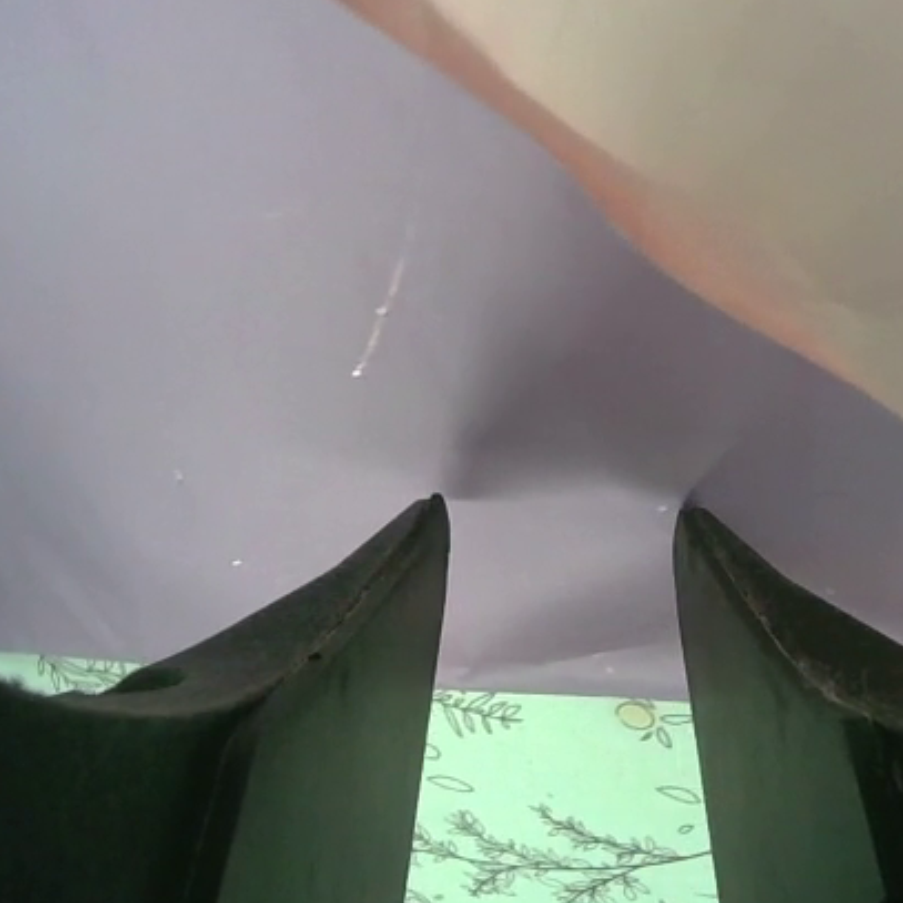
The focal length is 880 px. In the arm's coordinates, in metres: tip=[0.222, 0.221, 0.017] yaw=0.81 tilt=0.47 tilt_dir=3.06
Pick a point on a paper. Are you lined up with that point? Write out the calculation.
Paper: pixel (218, 285)
Spot straight below the gripper: (571, 504)
Offset right in the picture ≈ -0.064 m
Offset up in the picture ≈ 0.036 m
Picture right, in the arm's axes = (cos(yaw), sin(yaw)) = (cos(0.81), sin(0.81)) = (0.689, 0.724)
Picture up, in the arm's axes = (-sin(yaw), cos(yaw)) = (-0.724, 0.689)
Move = offset right × picture right + offset up × picture up = -0.064 × (0.689, 0.724) + 0.036 × (-0.724, 0.689) = (-0.070, -0.022) m
New position = tip + move = (0.222, 0.221) + (-0.070, -0.022) = (0.152, 0.199) m
Length of the move = √((-0.070)² + (-0.022)²) = 0.073 m
Lined up (within 0.02 m)? 0.073 ≥ 0.02, so no
